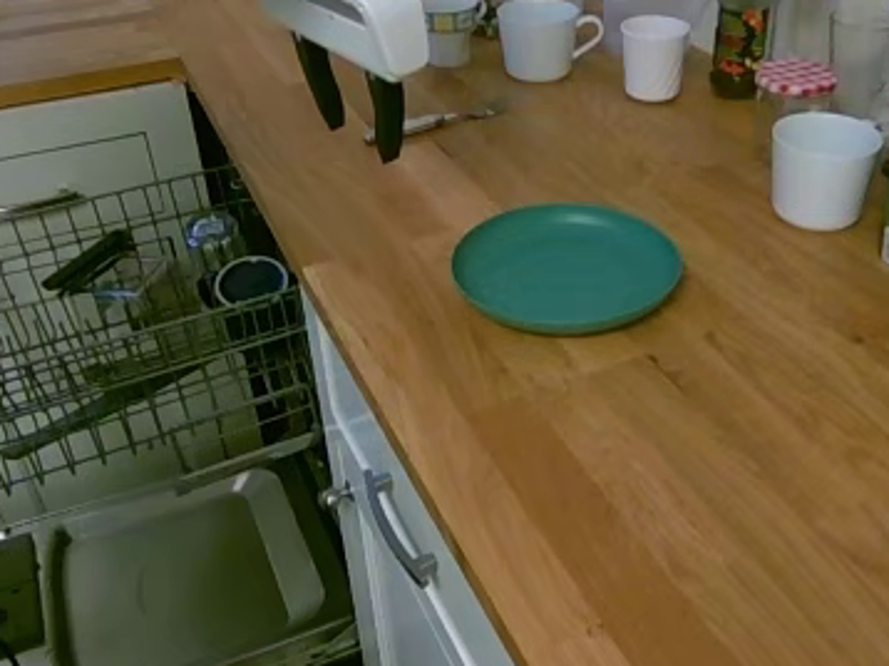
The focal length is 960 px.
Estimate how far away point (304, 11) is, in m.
0.785
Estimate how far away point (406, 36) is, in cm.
72.2
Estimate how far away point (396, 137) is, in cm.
81.9
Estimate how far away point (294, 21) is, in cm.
80.7
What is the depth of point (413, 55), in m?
0.733
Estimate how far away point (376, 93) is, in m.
0.775
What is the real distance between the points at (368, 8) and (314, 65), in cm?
16.2
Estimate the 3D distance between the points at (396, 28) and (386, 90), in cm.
7.6
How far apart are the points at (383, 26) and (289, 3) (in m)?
0.140
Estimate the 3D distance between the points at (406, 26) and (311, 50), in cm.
15.0
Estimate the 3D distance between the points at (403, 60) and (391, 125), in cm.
8.9
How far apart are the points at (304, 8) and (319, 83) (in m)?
0.082
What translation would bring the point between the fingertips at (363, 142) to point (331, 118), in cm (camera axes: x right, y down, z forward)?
-3.2, -2.4, 1.2
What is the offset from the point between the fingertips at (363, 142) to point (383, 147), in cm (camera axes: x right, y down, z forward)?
2.7, 1.1, -4.7
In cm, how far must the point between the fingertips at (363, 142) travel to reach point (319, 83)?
6.4
